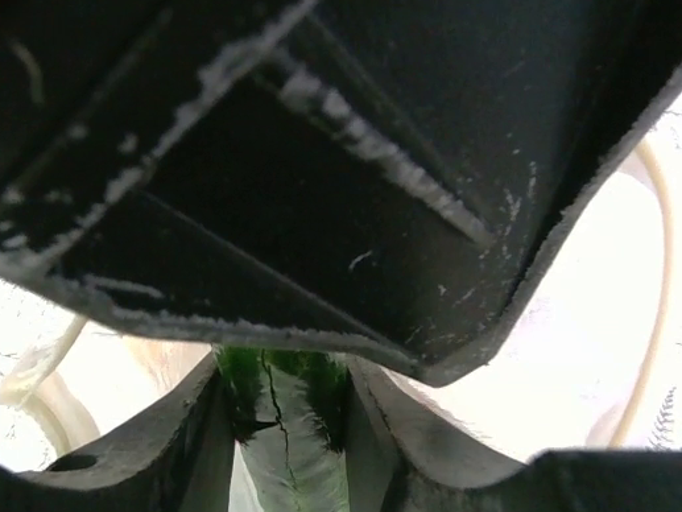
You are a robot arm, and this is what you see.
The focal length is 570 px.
Need to know if the point at column 596, row 335 is further from the camera than the point at column 507, row 284.
=> Yes
Need to know if the point at column 589, row 337 is further from the camera than the point at column 404, row 335.
=> Yes
Need to know if the point at column 669, row 131 is further from the camera than the point at column 581, row 444.
=> Yes
Does the point at column 277, row 502 lie beyond 86 mm of the camera?
=> Yes
I want to know how far the point at column 669, row 131 is from the point at column 404, row 335. In mm, please.
=> Roughly 375 mm
